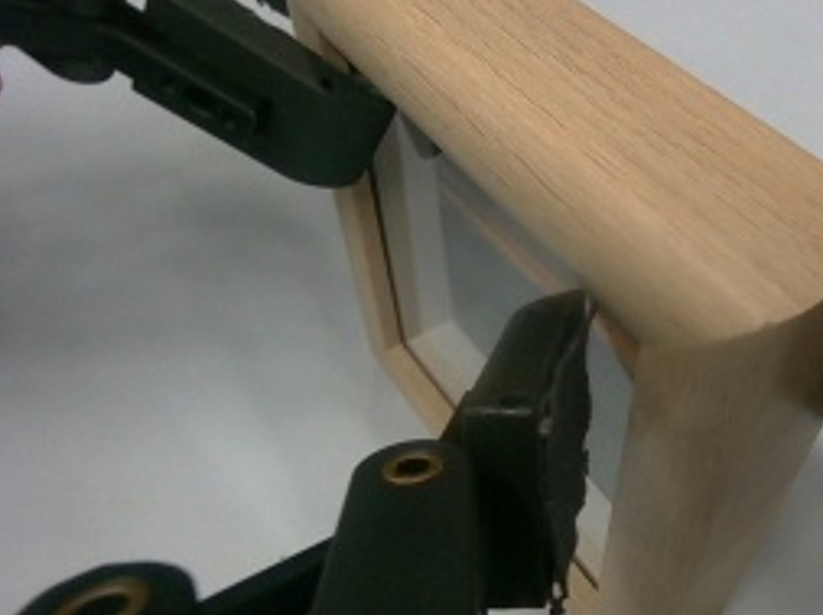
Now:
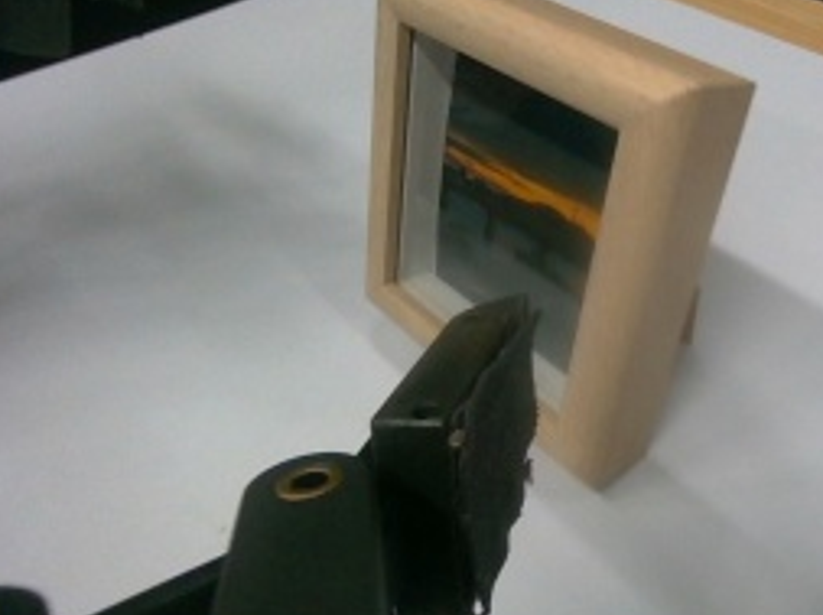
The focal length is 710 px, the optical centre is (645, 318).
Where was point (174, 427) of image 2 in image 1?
[241, 404]
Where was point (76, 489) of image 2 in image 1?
[119, 461]
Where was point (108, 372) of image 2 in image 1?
[177, 313]
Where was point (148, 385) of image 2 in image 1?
[219, 341]
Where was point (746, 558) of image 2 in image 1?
out of view
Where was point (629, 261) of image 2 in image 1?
out of view
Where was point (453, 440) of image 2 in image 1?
on the gripper
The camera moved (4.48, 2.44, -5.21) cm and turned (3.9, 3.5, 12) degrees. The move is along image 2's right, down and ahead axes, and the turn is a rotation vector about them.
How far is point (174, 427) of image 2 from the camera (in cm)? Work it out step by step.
Same point in image 1: (241, 404)
Lens distortion: small
With the camera's turn undone = (241, 404) rotated by (-3.9, -3.5, -12) degrees = (209, 549)
Disparity in y = 549 - 427 = 122 px
Pixels from centre = 549 - 318 = 231 px
Depth = (focal length · move down - pixels from centre · move ahead) / disparity = (710 · 2.44 - 231 · (-5.21)) / 122 = (1732.4 - (-1203.51)) / 122 = 2935.91 / 122 = 24.1 cm
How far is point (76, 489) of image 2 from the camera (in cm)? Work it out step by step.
Same point in image 1: (119, 461)
Lens distortion: small
With the camera's turn undone = (119, 461) rotated by (-3.9, -3.5, -12) degrees = (86, 640)
Disparity in y = 640 - 489 = 151 px
Pixels from centre = 640 - 318 = 322 px
Depth = (focal length · move down - pixels from centre · move ahead) / disparity = (710 · 2.44 - 322 · (-5.21)) / 151 = (1732.4 - (-1677.62)) / 151 = 3410.02 / 151 = 22.6 cm
